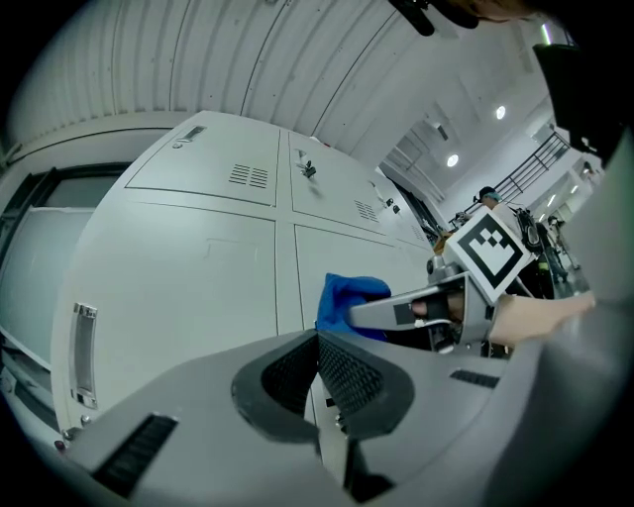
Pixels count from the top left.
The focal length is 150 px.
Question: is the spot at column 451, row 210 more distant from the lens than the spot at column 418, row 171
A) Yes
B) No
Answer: A) Yes

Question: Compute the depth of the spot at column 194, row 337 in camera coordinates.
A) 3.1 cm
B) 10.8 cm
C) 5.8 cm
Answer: B) 10.8 cm

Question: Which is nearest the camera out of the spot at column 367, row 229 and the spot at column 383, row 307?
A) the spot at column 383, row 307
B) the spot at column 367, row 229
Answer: A) the spot at column 383, row 307

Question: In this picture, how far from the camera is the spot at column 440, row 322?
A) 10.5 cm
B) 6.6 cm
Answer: A) 10.5 cm

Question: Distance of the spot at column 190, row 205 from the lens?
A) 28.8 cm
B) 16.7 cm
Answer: B) 16.7 cm

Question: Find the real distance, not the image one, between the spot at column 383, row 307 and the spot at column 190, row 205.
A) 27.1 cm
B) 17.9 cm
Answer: A) 27.1 cm

